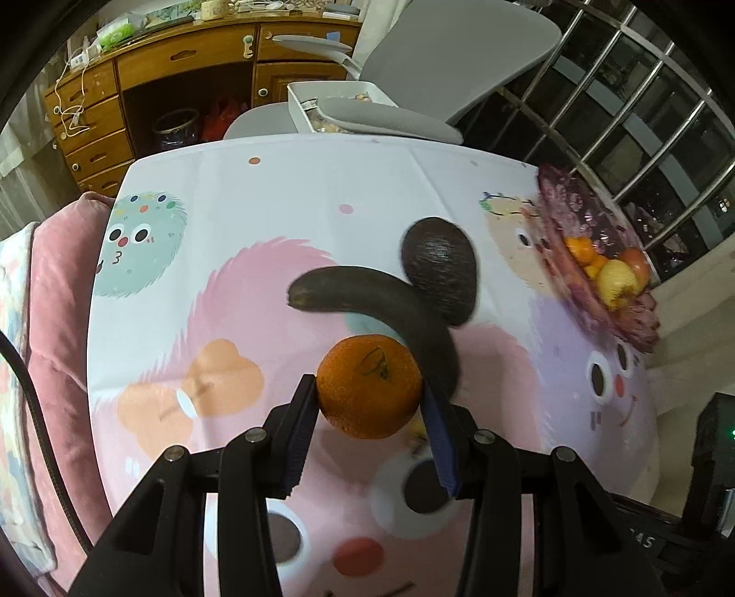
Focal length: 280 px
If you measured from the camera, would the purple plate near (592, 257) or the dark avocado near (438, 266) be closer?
The dark avocado
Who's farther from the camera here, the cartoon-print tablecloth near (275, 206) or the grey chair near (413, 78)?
The grey chair
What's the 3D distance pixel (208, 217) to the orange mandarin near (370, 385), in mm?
203 millimeters
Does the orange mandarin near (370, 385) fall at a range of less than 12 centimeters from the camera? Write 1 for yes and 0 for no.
1
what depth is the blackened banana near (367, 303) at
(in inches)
7.1 inches
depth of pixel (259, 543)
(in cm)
3.8 centimeters
